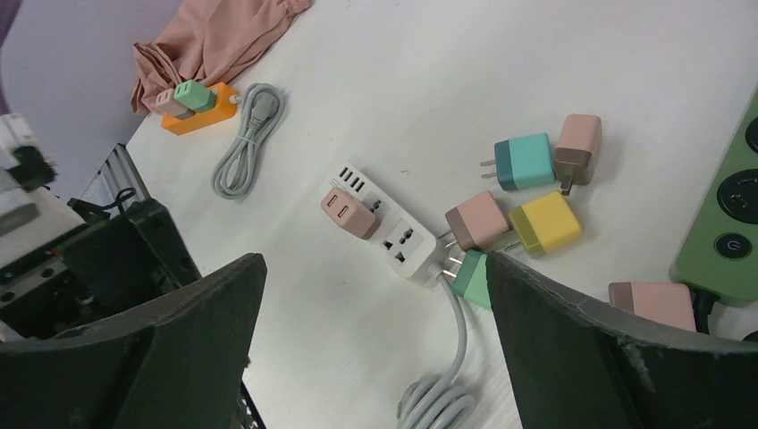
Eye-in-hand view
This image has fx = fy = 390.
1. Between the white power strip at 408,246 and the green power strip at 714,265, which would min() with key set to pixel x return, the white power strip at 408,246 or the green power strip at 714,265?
The white power strip.
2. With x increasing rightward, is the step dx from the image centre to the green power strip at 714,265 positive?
Yes.
